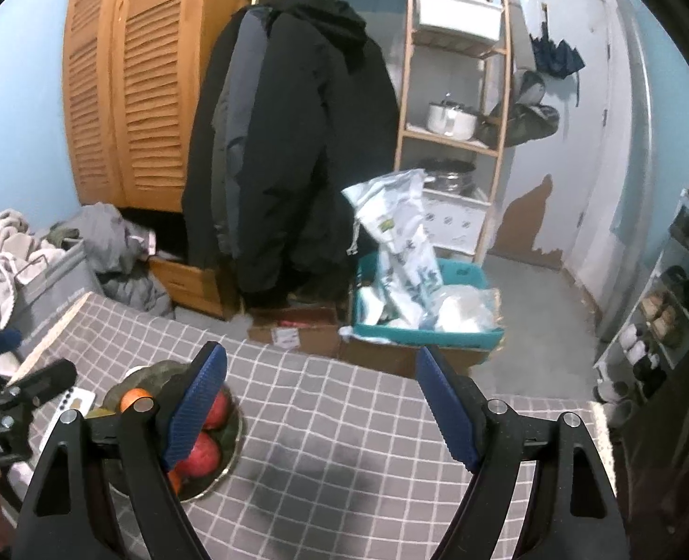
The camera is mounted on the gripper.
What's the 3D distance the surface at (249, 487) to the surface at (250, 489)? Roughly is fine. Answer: about 4mm
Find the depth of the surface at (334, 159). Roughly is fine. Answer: about 590mm
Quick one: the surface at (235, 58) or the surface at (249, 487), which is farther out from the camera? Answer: the surface at (235, 58)
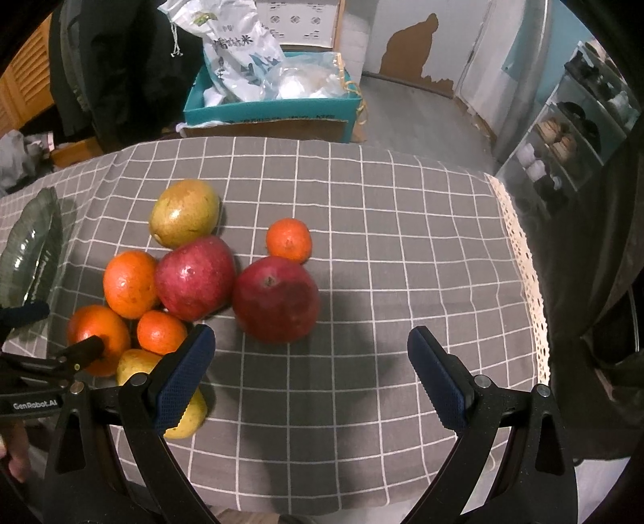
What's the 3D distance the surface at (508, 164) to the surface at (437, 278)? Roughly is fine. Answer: about 1022mm
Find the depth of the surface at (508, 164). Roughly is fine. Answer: about 790mm
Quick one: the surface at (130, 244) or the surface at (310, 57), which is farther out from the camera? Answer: the surface at (310, 57)
